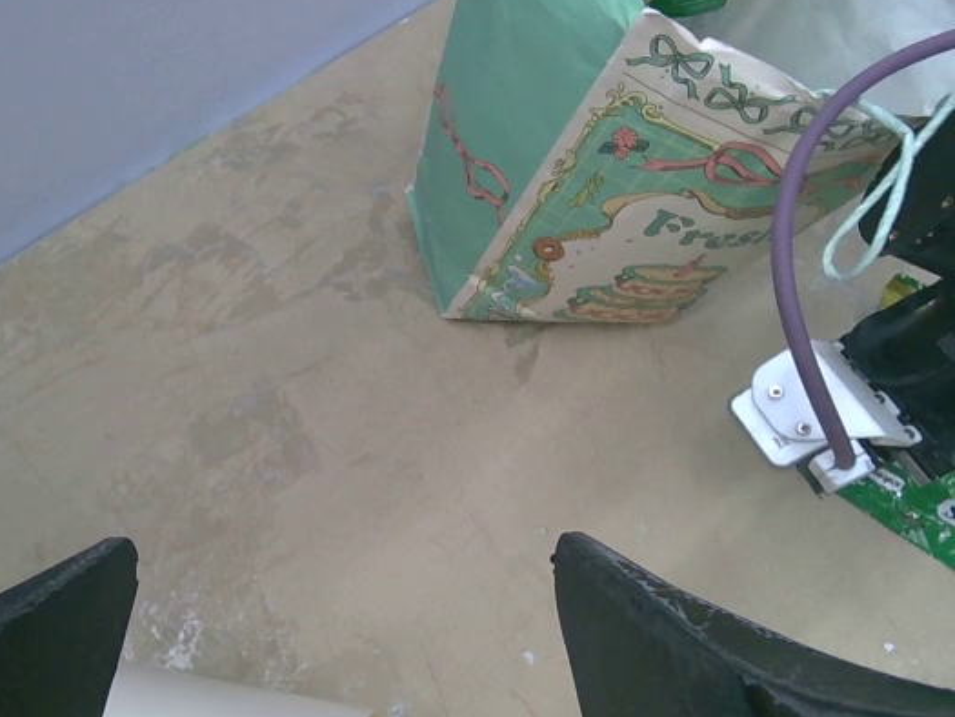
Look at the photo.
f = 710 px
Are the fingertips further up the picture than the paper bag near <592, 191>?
no
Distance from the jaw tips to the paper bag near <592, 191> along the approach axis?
25.2 cm
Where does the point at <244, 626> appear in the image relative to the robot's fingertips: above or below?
below
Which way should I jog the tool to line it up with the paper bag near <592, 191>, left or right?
right
